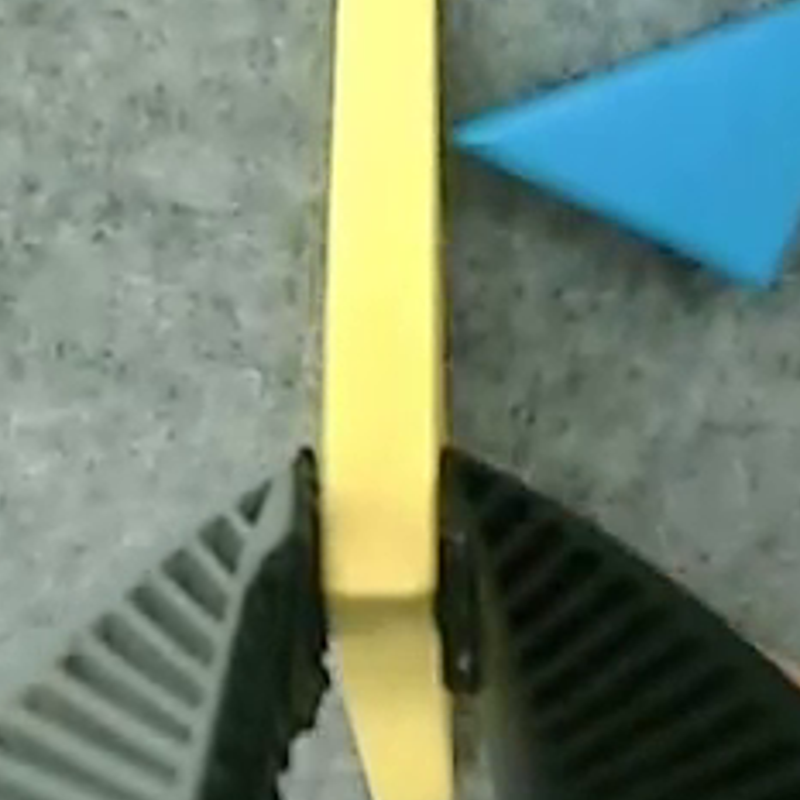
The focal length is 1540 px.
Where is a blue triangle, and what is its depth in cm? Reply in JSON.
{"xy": [709, 125], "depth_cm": 13.2}
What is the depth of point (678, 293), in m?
0.14
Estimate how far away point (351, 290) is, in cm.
12.3
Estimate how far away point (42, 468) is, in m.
0.14
